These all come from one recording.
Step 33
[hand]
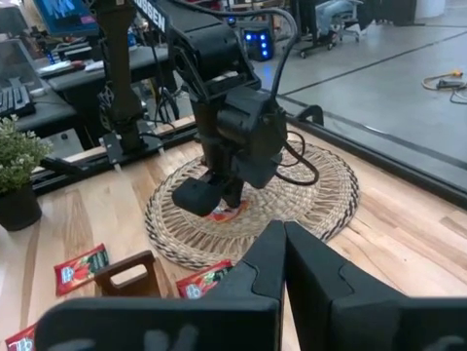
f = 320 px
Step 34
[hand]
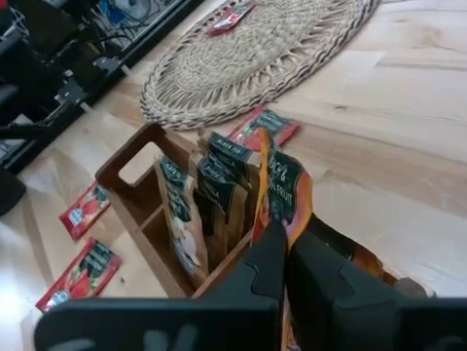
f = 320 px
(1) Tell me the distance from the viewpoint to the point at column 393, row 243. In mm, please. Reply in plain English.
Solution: Estimated at 168 millimeters.
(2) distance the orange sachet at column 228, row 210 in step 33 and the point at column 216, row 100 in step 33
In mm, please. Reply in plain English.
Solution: Close to 222 millimeters.
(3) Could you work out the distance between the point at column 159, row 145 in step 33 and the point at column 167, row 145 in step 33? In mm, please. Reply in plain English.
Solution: I'd say 28 millimeters.
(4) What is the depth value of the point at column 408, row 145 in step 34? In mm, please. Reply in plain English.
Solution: Approximately 200 millimeters.
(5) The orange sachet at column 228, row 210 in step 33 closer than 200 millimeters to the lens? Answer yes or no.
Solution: No
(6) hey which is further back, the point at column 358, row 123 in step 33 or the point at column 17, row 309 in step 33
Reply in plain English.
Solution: The point at column 358, row 123 in step 33 is farther.
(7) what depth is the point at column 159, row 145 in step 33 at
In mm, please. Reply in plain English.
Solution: 762 millimeters, roughly.
